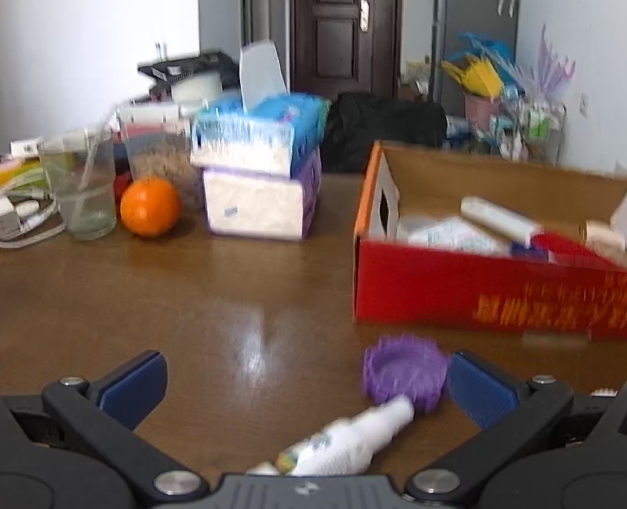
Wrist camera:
What distance separates the purple ridged cap located at (404, 372) from the camera? In centimetres, please. Roughly is fine. Leave out the unit. 25
Camera-to-point (570, 205) range? In centimetres, please. Roughly is fine. Leave out the unit. 45
nearer the camera? the small white bottle located at (347, 443) or the red cardboard box located at (536, 307) small white bottle
Judging by depth only, is point (19, 331) nearer to the viewer than point (626, 27)? Yes
What's the distance from my viewpoint to point (595, 377)? In centimetres, please. Roughly is fine. Leave out the unit. 26
Is point (112, 253) further away from the camera than point (602, 151)? No
Report the depth value at point (458, 123). In centimetres, please. Roughly is fine. Leave out the unit. 263
how far is point (458, 123) from the purple ridged cap located at (404, 372) in real life
In centimetres, please. Roughly is fine. Leave out the unit. 269
